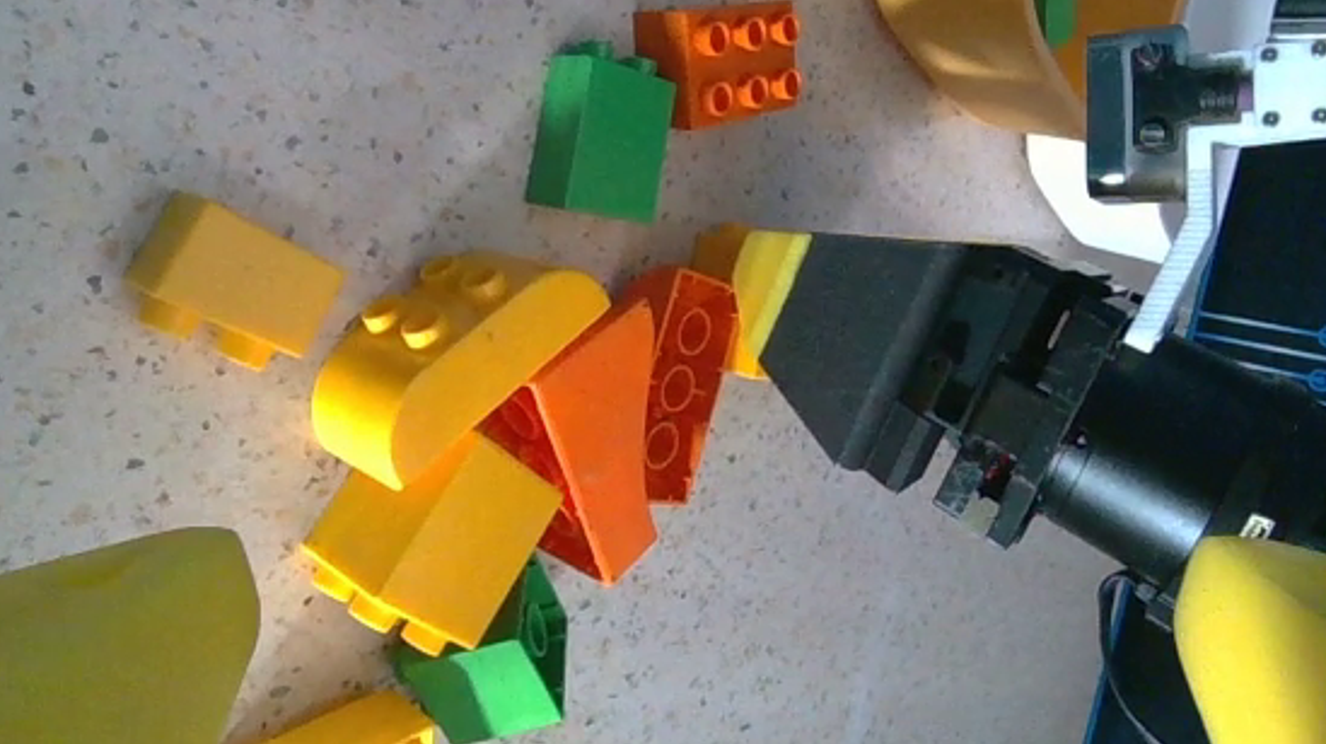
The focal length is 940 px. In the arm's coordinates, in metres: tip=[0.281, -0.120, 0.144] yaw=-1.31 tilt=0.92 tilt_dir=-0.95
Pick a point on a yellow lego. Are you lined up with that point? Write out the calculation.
Yellow lego: at (208, 266)
Spot straight below the gripper: (173, 333)
Offset right in the picture ≈ 0.002 m
Offset up in the picture ≈ 0.015 m
Picture right, in the arm's axes = (cos(yaw), sin(yaw)) = (cos(-1.31), sin(-1.31)) = (0.258, -0.966)
Picture up, in the arm's axes = (-sin(yaw), cos(yaw)) = (0.966, 0.258)
Move = offset right × picture right + offset up × picture up = 0.002 × (0.258, -0.966) + 0.015 × (0.966, 0.258) = (0.015, 0.002) m
Goal = tip + move = (0.281, -0.120) + (0.015, 0.002) = (0.296, -0.118) m
Distance to move = √(0.015² + 0.002²) = 0.015 m
Lined up (within 0.02 m)? 0.015 < 0.02, so yes
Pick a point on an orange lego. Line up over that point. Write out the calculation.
Orange lego: at (730, 56)
Spot straight below the gripper: (173, 333)
Offset right in the picture ≈ 0.140 m
Offset up in the picture ≈ 0.052 m
Picture right, in the arm's axes = (cos(yaw), sin(yaw)) = (cos(-1.31), sin(-1.31)) = (0.258, -0.966)
Picture up, in the arm's axes = (-sin(yaw), cos(yaw)) = (0.966, 0.258)
Move = offset right × picture right + offset up × picture up = 0.140 × (0.258, -0.966) + 0.052 × (0.966, 0.258) = (0.086, -0.122) m
Goal = tip + move = (0.281, -0.120) + (0.086, -0.122) = (0.367, -0.242) m
Distance to move = √(0.086² + (-0.122)²) = 0.149 m
Lined up before the move (within 0.02 m)? 0.149 ≥ 0.02, so no
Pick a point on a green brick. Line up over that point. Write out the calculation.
Green brick: at (607, 114)
Spot straight below the gripper: (173, 333)
Offset right in the picture ≈ 0.098 m
Offset up in the picture ≈ 0.037 m
Picture right, in the arm's axes = (cos(yaw), sin(yaw)) = (cos(-1.31), sin(-1.31)) = (0.258, -0.966)
Picture up, in the arm's axes = (-sin(yaw), cos(yaw)) = (0.966, 0.258)
Move = offset right × picture right + offset up × picture up = 0.098 × (0.258, -0.966) + 0.037 × (0.966, 0.258) = (0.061, -0.085) m
Goal = tip + move = (0.281, -0.120) + (0.061, -0.085) = (0.342, -0.205) m
Distance to move = √(0.061² + (-0.085)²) = 0.105 m
Lined up before the move (within 0.02 m)? 0.105 ≥ 0.02, so no
